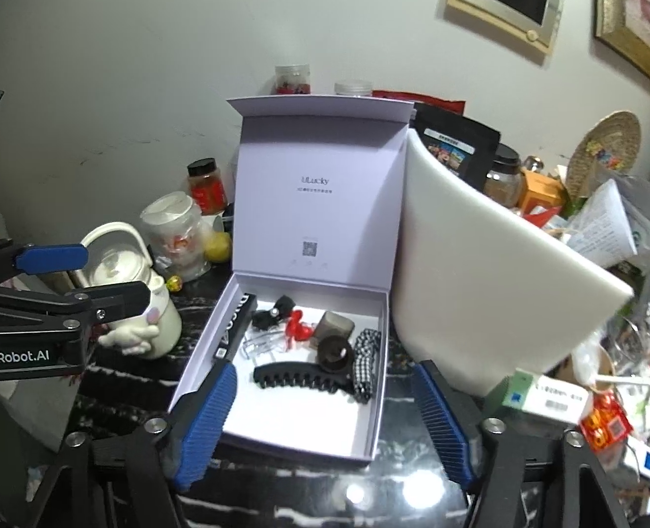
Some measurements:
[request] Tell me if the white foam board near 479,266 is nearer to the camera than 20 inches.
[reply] yes
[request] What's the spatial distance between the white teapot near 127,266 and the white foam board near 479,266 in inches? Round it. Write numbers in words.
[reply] fifteen inches
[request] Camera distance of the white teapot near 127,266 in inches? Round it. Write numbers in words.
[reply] twelve inches
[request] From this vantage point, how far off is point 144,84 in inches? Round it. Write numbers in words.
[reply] eighteen inches
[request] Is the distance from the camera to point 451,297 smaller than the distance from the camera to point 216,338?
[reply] yes
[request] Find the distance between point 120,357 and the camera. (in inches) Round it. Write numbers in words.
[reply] fifteen inches
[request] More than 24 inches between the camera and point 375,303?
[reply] no
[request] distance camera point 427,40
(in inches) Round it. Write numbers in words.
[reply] sixteen inches
